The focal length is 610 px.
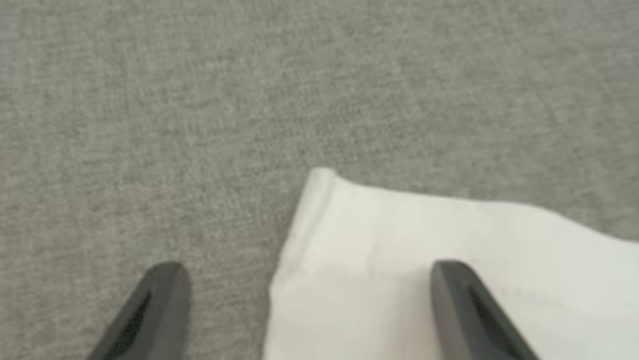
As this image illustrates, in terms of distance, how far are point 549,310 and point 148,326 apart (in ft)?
0.227

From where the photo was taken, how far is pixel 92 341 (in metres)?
0.100

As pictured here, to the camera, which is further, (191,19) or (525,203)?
(191,19)

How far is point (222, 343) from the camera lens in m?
0.102

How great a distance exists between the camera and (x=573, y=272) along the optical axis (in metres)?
0.111

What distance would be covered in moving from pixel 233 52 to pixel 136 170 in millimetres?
36

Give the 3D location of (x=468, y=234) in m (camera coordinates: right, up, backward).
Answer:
(0.029, -0.011, -0.115)

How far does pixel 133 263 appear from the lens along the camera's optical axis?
10.8 cm

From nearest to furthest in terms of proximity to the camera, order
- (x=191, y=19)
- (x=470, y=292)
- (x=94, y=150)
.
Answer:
1. (x=470, y=292)
2. (x=94, y=150)
3. (x=191, y=19)

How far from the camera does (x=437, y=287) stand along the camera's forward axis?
0.099m

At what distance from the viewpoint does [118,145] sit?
12.2 cm

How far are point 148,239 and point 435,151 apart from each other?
60 mm

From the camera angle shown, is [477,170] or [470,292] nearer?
[470,292]

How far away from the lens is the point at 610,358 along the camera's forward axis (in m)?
0.102

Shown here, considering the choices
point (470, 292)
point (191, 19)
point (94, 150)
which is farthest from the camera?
point (191, 19)

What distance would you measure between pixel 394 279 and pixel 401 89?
0.152 ft

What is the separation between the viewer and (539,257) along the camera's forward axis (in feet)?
0.370

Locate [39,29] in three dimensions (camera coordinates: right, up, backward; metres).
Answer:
(-0.062, 0.033, -0.138)

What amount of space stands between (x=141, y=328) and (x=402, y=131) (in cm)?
6.8

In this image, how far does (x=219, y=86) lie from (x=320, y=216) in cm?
3.8

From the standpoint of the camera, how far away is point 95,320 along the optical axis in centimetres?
10.2

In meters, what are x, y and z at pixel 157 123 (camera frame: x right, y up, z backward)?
(-0.033, 0.011, -0.126)
